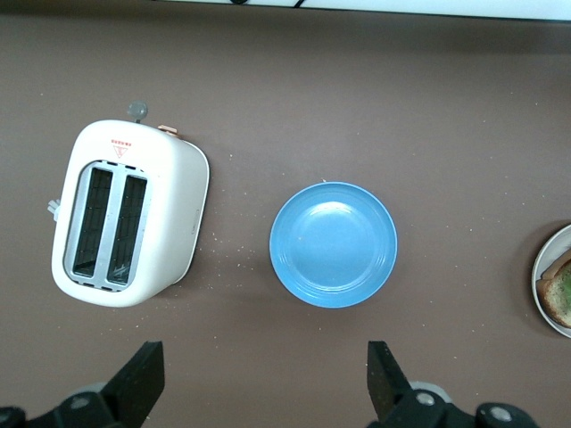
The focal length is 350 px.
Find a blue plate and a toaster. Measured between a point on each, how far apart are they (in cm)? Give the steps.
Blue plate: pixel (334, 232), depth ~ 55.5 cm
Toaster: pixel (129, 209), depth ~ 42.9 cm
Difference in the image plane ~ 27.3 cm
Depth difference = 55.5 - 42.9 = 12.6 cm
Distance = sqrt(difference in the image plane**2 + depth difference**2) = sqrt(27.3**2 + 12.6**2) = 30.1 cm
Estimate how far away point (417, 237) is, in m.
0.563
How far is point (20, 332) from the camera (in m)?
0.575
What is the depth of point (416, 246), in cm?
56.3
